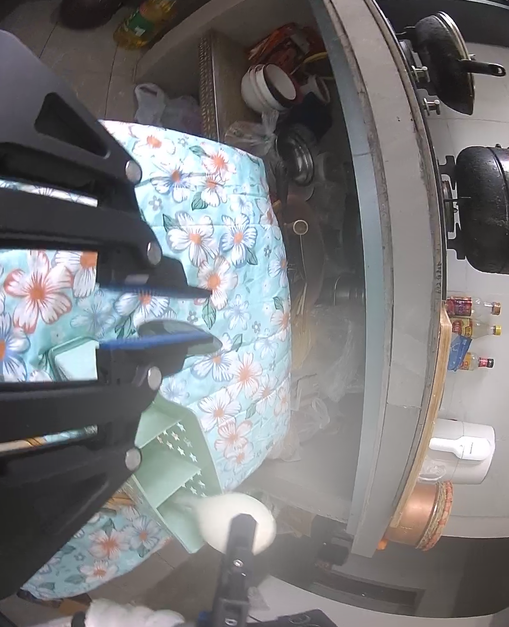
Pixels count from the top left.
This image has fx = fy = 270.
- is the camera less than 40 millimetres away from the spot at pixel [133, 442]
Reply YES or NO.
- NO
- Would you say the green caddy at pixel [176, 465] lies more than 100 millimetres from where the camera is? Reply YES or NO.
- YES
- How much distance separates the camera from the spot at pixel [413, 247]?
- 278 millimetres
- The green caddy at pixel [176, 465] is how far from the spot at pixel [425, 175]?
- 416 millimetres
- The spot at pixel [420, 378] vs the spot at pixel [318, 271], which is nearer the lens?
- the spot at pixel [420, 378]
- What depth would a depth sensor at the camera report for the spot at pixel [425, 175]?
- 240 millimetres
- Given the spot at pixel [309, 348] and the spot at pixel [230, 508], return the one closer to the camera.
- the spot at pixel [230, 508]
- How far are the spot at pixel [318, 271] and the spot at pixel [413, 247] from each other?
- 398 millimetres
